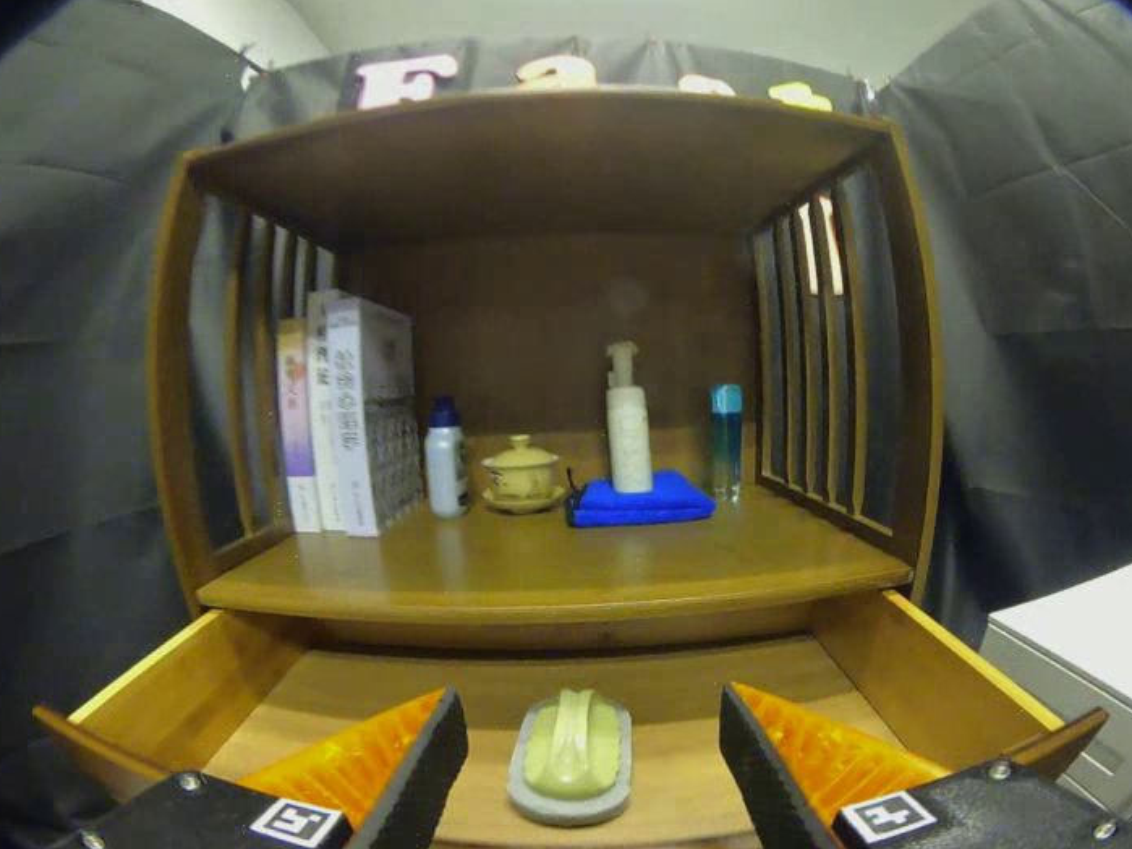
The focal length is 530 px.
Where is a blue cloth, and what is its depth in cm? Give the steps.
Location: (676, 503)
Opposite edges: (577, 502), (702, 494)
Apparent size = √((702 − 577)² + (502 − 494)²) = 125 px
Physical size ≈ 12.0 cm
Depth = focal length × physical size / apparent size = 530 × 12.0 / 125 = 50.9 cm
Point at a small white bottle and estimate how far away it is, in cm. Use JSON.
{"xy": [625, 397], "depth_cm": 56.3}
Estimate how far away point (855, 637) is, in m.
0.354
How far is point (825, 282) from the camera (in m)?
0.423
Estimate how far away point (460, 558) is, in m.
0.411
